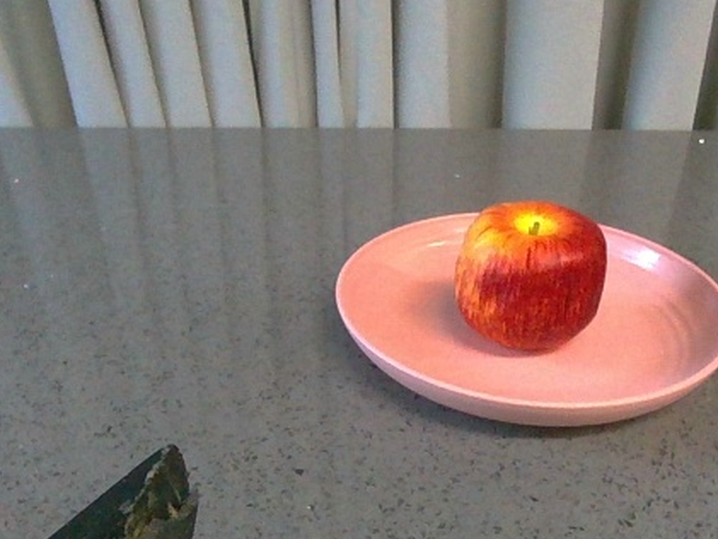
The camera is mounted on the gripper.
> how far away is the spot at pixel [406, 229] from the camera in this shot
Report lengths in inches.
16.0
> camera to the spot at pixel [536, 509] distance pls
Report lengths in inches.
9.5
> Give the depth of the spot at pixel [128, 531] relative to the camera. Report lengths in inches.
3.1
